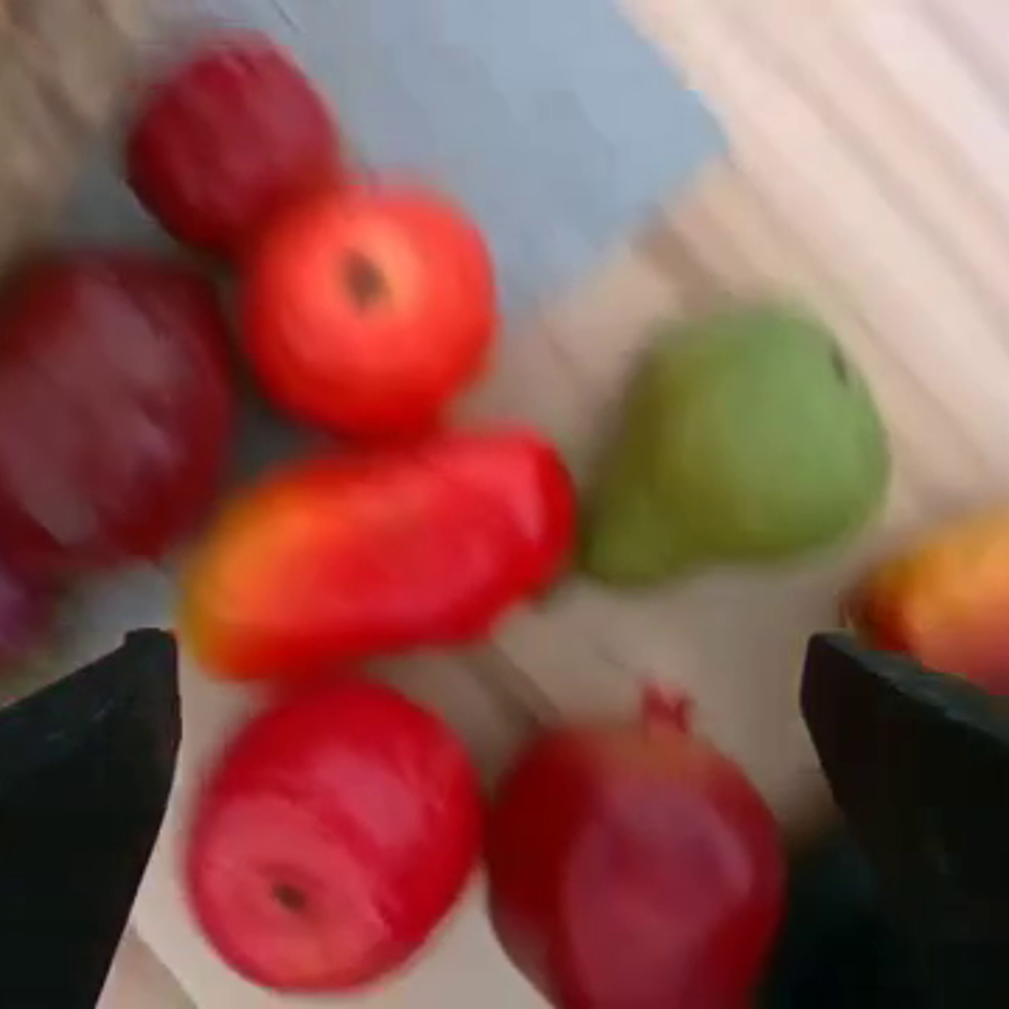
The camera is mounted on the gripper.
Question: Please report the distance between the lens and the green fruit at pixel (744, 477). Reply in plain English.
Answer: Its depth is about 225mm.

Question: Would the green fruit at pixel (744, 477) make it through a 50mm-wide passage? Return a boolean.
Answer: False

